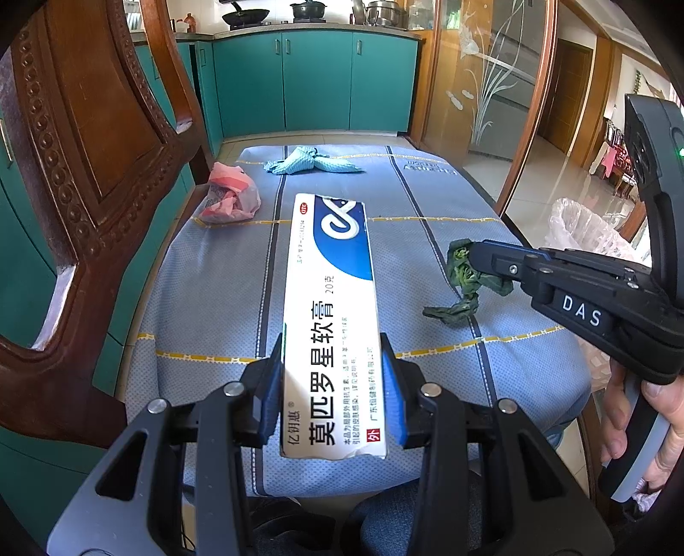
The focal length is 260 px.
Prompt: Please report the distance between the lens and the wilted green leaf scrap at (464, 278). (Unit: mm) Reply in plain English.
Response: The wilted green leaf scrap at (464, 278) appears at a camera distance of 165 millimetres.

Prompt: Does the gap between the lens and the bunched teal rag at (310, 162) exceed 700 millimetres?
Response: No

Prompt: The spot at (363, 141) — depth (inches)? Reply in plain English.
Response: Along the camera's viewing axis, the spot at (363, 141) is 61.7 inches out.

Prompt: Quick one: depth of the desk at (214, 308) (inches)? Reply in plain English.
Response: In this image, the depth of the desk at (214, 308) is roughly 8.1 inches.

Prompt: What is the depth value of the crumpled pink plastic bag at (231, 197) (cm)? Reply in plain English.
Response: The depth of the crumpled pink plastic bag at (231, 197) is 24.6 centimetres.

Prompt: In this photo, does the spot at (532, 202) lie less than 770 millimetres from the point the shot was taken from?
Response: No

